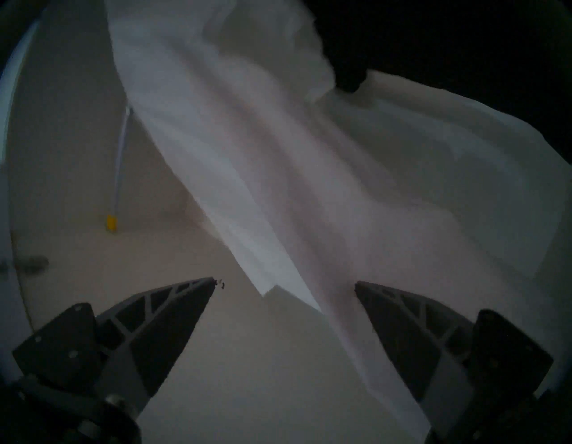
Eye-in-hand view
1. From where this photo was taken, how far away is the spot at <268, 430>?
Around 28.8 centimeters
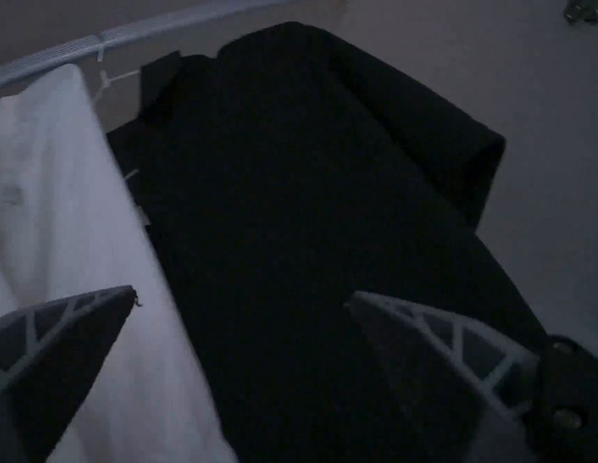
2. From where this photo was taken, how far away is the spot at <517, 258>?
Around 56.9 centimeters
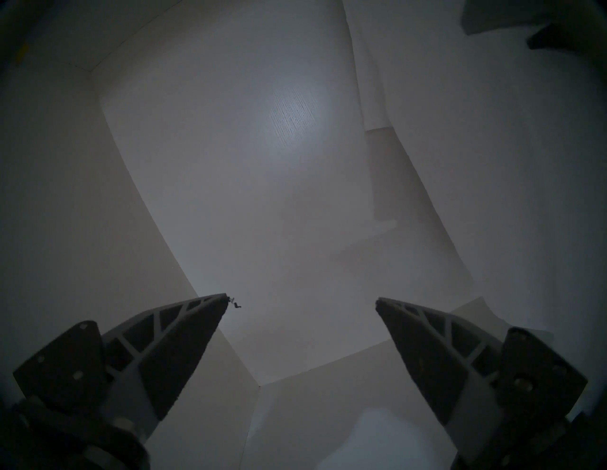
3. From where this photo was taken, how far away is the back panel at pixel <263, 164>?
Around 47.9 centimeters
